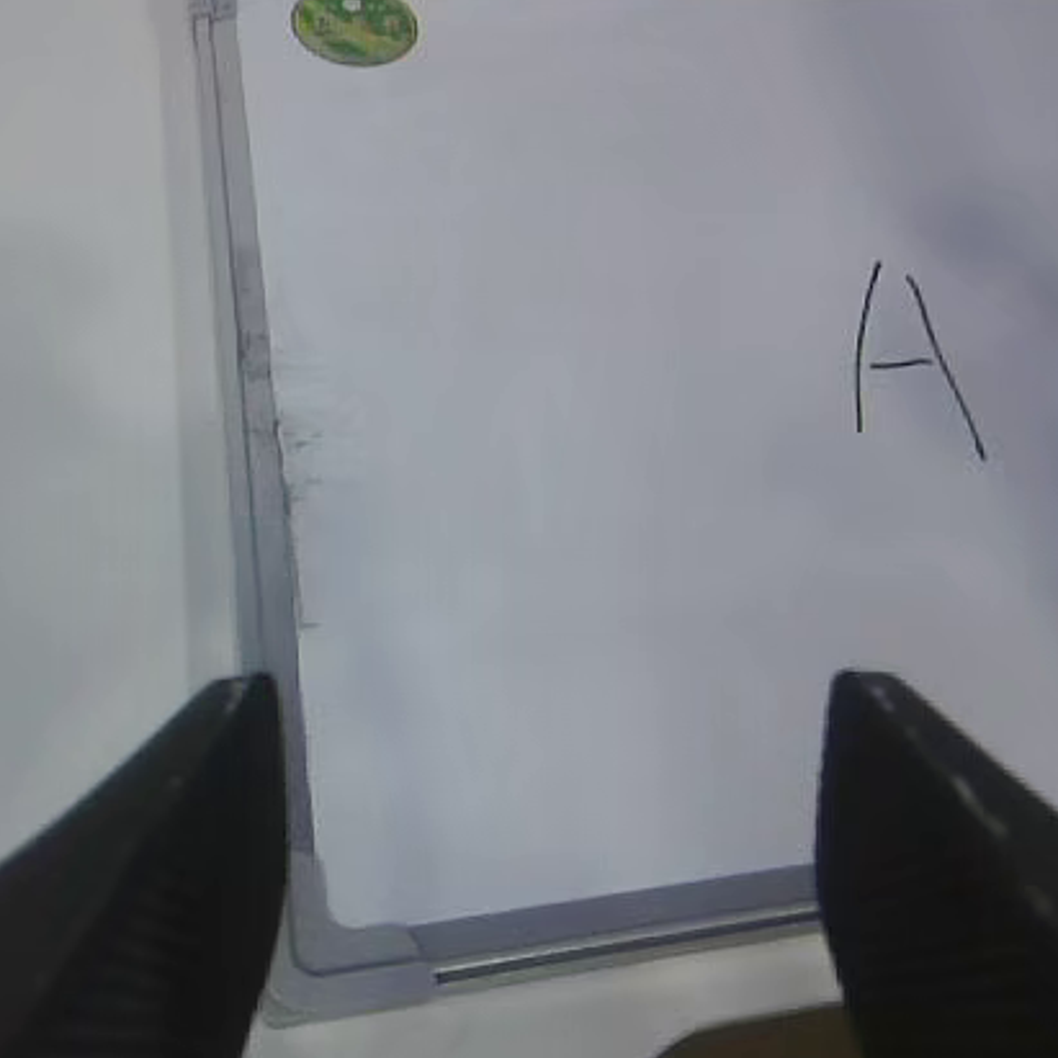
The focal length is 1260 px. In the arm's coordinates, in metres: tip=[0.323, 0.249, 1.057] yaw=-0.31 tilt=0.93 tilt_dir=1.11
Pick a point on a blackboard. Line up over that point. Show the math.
Blackboard: at (235, 369)
Going straight down, the gripper lands at: (343, 1047)
Error right in the picture ~ -0.058 m
Error up in the picture ~ 0.216 m
Picture right, in the arm's axes = (cos(yaw), sin(yaw)) = (cos(-0.31), sin(-0.31)) = (0.952, -0.305)
Picture up, in the arm's axes = (-sin(yaw), cos(yaw)) = (0.305, 0.952)
Move = error right * picture right + error up * picture up = -0.058 * (0.952, -0.305) + 0.216 * (0.305, 0.952) = (0.011, 0.223) m
New position = tip + move = (0.323, 0.249) + (0.011, 0.223) = (0.334, 0.472) m
Distance to move = sqrt(0.011**2 + 0.223**2) = 0.223 m
Lined up before the move (within 0.02 m)? 0.223 >= 0.02, so no
